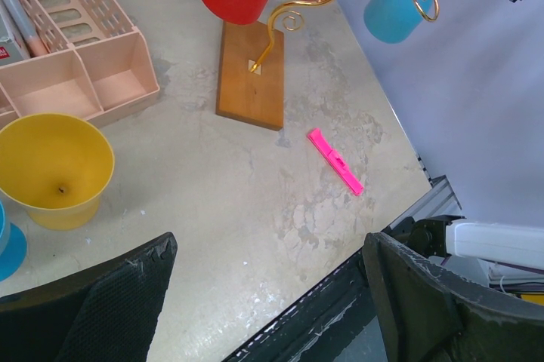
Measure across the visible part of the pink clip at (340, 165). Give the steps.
Physical span ≈ 15.8 cm
Opposite edges: (312, 131), (361, 192)
Span in pixels = sqrt((361 - 312)^2 + (192 - 131)^2) = 78 px
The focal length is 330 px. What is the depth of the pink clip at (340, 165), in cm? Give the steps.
Depth = focal length * physical span / span in pixels = 330 * 15.8 / 78 = 66.8 cm
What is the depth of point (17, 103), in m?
0.373
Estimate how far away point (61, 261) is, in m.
0.377
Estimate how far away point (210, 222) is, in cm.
48.5
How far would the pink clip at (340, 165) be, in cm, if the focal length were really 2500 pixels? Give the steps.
Depth = focal length * physical span / span in pixels = 2500 * 15.8 / 78 = 506.4 cm
